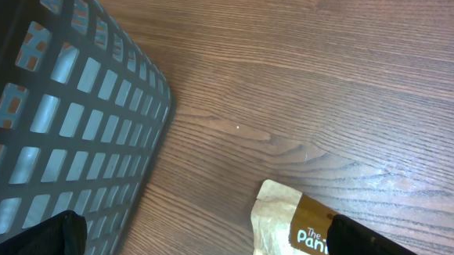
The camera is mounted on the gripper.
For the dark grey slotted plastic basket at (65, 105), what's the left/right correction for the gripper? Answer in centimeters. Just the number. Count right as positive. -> -9.6
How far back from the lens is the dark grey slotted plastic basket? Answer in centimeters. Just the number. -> 17.6
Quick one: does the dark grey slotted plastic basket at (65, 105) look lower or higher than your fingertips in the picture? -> higher
